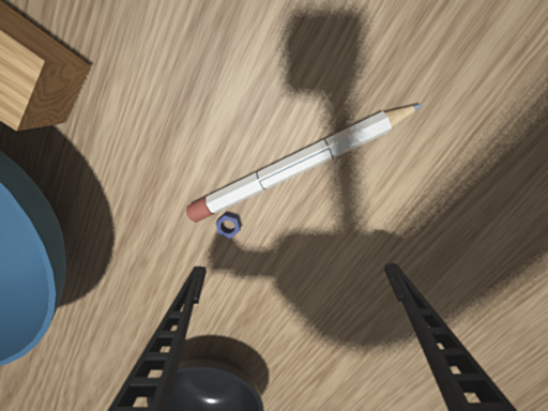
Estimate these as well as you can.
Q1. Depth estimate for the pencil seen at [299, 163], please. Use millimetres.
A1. 147

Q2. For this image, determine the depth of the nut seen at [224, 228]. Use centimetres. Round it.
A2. 17

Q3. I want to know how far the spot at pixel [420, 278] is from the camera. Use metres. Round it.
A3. 0.18

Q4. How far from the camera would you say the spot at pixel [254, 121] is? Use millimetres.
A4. 150

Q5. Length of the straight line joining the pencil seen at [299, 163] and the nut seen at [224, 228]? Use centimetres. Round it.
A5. 6

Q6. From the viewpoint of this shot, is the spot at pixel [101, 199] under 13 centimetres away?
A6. no

